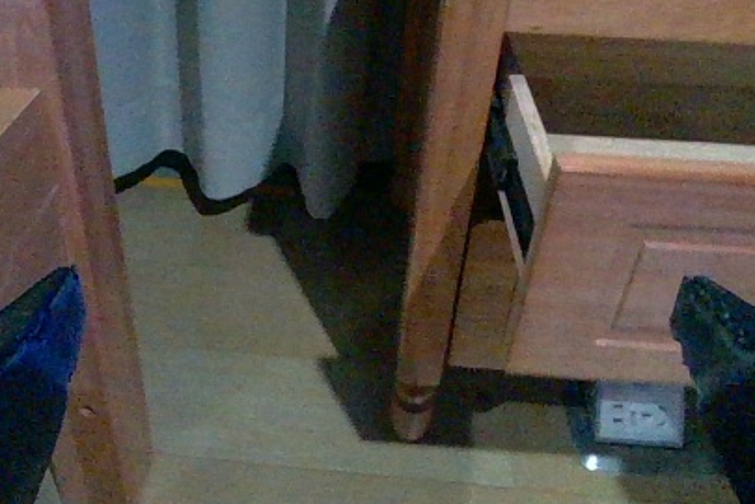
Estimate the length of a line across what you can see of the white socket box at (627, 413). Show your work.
Physical size ~ 8.2 cm
Endpoints: (593, 412), (684, 416)
Size in the image = sqrt((684 - 593)**2 + (416 - 412)**2) = 91 px
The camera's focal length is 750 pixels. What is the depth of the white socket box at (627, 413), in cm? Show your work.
Distance = focal length * physical size / size in the image = 750 * 8.2 / 91 = 67.6 cm
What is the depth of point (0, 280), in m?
0.367
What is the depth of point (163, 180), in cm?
100.5
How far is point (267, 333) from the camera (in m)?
0.775
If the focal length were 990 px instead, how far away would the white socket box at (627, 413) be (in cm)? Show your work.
Distance = focal length * physical size / size in the image = 990 * 8.2 / 91 = 89.2 cm
